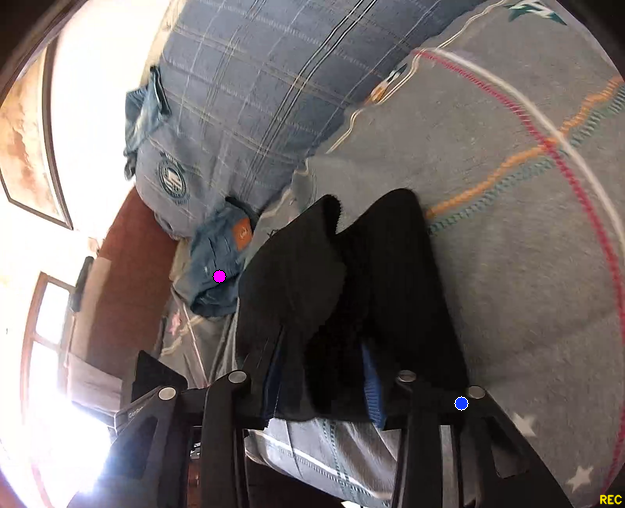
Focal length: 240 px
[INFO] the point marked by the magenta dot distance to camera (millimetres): 500
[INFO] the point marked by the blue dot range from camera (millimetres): 59
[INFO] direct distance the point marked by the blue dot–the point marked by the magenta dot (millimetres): 515
